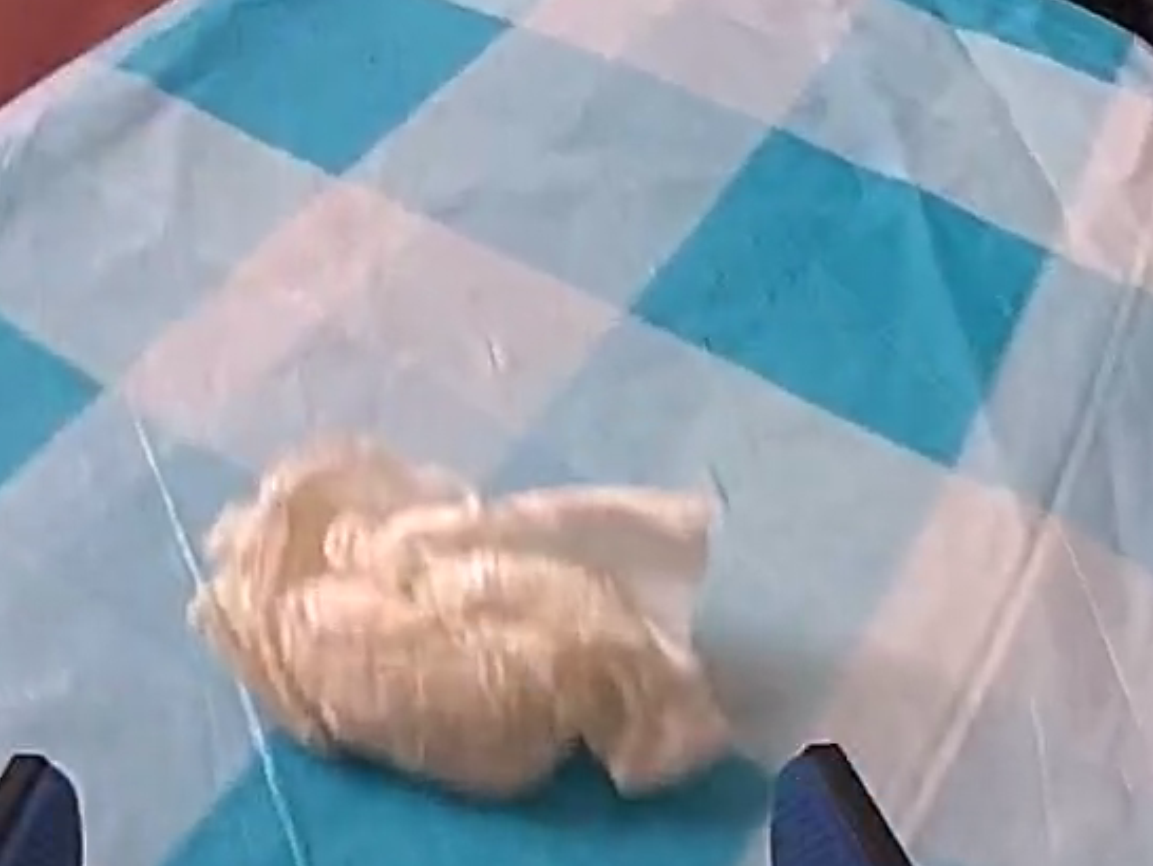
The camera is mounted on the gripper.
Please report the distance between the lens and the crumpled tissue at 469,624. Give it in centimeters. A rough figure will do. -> About 15 centimeters
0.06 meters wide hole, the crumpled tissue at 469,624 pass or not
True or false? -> True
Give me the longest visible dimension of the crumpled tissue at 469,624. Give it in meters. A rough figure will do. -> About 0.06 meters
